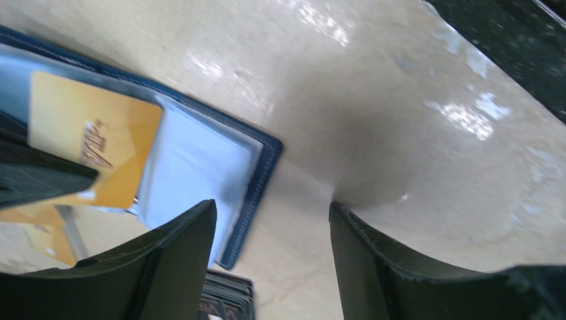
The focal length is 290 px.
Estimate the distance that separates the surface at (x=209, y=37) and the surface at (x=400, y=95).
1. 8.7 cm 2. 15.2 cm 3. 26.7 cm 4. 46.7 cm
1. 8.7 cm
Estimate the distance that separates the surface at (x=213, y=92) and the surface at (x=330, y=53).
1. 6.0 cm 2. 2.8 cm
1. 6.0 cm
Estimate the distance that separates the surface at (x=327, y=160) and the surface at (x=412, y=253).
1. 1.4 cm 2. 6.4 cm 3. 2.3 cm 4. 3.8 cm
2. 6.4 cm
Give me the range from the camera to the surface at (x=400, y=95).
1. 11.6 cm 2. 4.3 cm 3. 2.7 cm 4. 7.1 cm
1. 11.6 cm
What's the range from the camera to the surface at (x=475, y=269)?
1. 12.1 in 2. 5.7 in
2. 5.7 in
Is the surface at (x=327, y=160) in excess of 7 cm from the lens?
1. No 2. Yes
2. Yes
